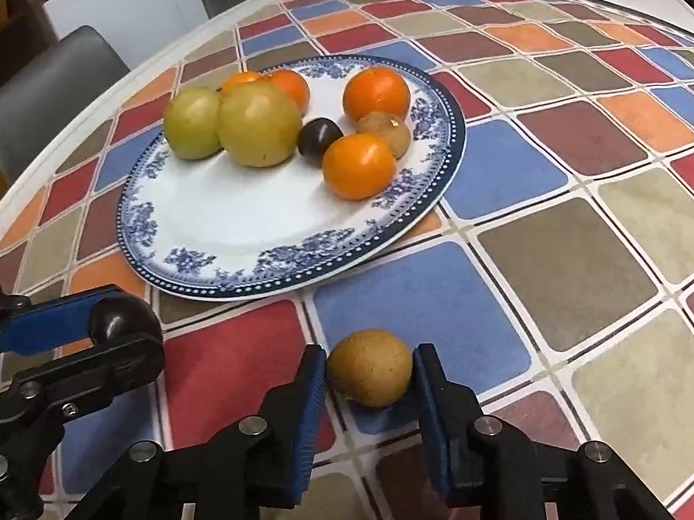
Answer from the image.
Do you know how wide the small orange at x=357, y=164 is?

3.4 centimetres

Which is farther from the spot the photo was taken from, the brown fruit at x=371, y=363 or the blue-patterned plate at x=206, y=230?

the blue-patterned plate

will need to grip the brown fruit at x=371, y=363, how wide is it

2.6 centimetres

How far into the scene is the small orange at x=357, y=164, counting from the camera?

16.3 centimetres

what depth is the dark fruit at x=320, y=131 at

18.8 centimetres

